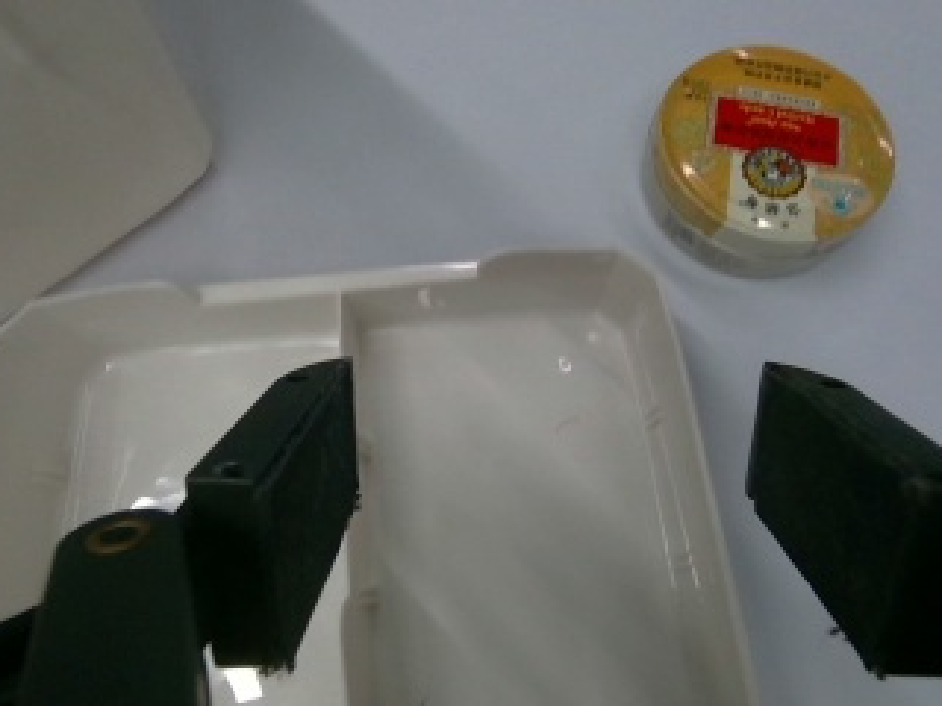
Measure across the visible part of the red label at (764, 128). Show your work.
Actual span ≈ 3.5 cm
Opposite edges: (715, 119), (837, 142)
Span in pixels = √((837 - 715)² + (142 - 119)²) = 124 px
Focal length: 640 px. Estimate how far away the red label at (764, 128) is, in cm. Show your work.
Distance = focal length × actual span / span in pixels = 640 × 3.5 / 124 = 18.1 cm
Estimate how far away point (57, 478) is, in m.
0.174
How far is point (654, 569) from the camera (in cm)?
16.8
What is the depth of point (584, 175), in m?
0.206
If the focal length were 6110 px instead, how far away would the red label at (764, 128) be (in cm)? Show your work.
Distance = focal length × actual span / span in pixels = 6110 × 3.5 / 124 = 172.5 cm
